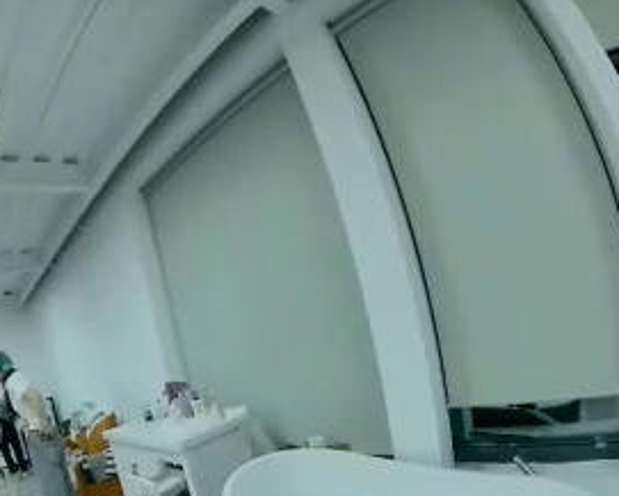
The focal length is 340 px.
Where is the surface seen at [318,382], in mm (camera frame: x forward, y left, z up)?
(1702, -66, -680)

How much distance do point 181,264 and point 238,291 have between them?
574mm

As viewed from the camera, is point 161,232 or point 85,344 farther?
point 85,344

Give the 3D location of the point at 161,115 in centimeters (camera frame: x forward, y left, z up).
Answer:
(217.2, 91.4, 90.9)

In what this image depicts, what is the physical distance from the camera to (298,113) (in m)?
1.843

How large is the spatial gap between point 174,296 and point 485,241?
1940mm

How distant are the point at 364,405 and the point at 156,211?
1.984 meters

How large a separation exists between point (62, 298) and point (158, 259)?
1.920 metres

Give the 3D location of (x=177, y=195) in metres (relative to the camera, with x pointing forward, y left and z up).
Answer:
(2.348, 0.895, 0.397)

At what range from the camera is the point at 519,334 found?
1244 millimetres

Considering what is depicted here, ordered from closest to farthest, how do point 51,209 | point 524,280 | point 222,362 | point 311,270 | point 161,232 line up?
point 524,280
point 311,270
point 222,362
point 161,232
point 51,209

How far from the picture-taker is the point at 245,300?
1.990 m

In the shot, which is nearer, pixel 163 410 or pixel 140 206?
pixel 163 410

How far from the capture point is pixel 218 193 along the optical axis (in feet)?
7.011

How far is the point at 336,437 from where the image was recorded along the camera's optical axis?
1.618 metres

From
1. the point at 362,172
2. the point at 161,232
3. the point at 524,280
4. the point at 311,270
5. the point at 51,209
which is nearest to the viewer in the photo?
the point at 524,280

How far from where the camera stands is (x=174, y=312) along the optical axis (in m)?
2.343

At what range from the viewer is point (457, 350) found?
4.466ft

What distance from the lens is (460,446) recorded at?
4.479ft

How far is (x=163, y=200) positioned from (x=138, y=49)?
104.3 centimetres

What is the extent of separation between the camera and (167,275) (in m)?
2.390

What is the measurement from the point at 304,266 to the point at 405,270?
1.918 ft

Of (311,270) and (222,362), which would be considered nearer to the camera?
(311,270)
